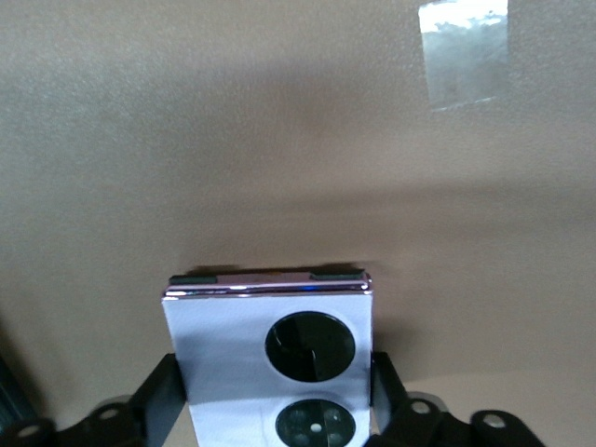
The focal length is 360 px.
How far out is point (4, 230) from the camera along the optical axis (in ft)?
0.43

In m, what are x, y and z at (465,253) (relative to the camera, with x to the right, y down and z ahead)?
(0.058, 0.009, 0.127)

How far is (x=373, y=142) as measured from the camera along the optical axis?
114 millimetres

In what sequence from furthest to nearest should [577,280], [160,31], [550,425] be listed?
[550,425], [577,280], [160,31]

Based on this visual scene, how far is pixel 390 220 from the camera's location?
123 millimetres

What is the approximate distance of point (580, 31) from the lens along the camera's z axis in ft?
0.33

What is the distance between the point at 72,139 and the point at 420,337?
144 mm

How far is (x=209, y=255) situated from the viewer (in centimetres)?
13.1

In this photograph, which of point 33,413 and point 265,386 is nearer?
point 265,386

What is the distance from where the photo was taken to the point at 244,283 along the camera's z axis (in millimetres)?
126

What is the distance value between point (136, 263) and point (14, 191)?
0.05m

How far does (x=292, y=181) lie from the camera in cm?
12.0

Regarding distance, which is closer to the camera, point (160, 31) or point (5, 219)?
point (160, 31)

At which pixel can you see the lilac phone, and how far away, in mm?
(243, 336), 130 mm

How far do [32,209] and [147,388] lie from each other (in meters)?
0.07

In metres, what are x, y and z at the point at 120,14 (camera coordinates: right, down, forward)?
(-0.052, -0.061, 0.102)

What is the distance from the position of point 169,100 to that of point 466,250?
111 millimetres

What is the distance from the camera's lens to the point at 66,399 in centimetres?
16.3
